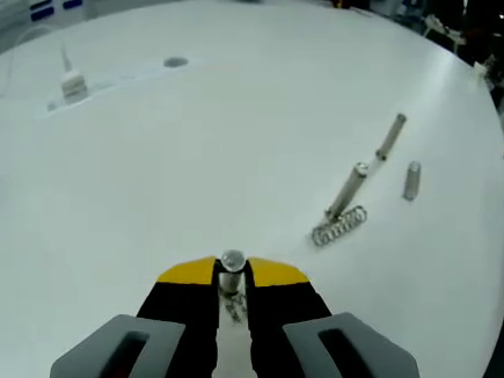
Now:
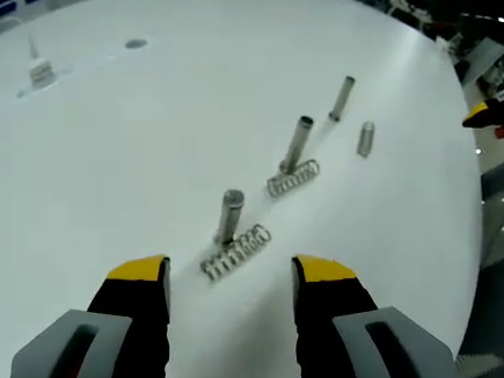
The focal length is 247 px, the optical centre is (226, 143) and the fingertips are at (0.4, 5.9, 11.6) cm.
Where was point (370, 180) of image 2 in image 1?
[413, 224]
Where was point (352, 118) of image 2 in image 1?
[398, 157]
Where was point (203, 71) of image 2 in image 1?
[245, 96]
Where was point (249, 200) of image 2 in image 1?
[292, 248]
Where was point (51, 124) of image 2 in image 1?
[82, 143]
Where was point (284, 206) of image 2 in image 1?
[326, 255]
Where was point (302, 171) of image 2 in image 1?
[349, 218]
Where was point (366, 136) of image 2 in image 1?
[412, 177]
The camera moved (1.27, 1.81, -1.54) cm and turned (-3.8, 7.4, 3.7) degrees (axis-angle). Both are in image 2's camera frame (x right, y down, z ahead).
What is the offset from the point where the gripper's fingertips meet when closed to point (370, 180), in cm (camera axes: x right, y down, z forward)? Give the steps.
Match in image 1: (413, 224)
Lens distortion: too large to triangulate
Depth ≈ 21.8 cm
Right of the camera ≈ 14.6 cm
Down from the camera ≈ 3.7 cm
From the fingertips = (right, down, depth) - fingertips = (14.6, 3.7, 21.8) - (0.4, 5.9, 11.6) = (14.2, -2.2, 10.2) cm
Would closing now pinch that exact spot? no
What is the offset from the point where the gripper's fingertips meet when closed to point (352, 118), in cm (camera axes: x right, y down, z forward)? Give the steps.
Match in image 1: (398, 157)
Lens distortion: too large to triangulate
Depth ≈ 28.8 cm
Right of the camera ≈ 16.3 cm
Down from the camera ≈ -3.2 cm
From the fingertips = (right, down, depth) - fingertips = (16.3, -3.2, 28.8) - (0.4, 5.9, 11.6) = (15.9, -9.1, 17.2) cm
Would closing now pinch that exact spot? no
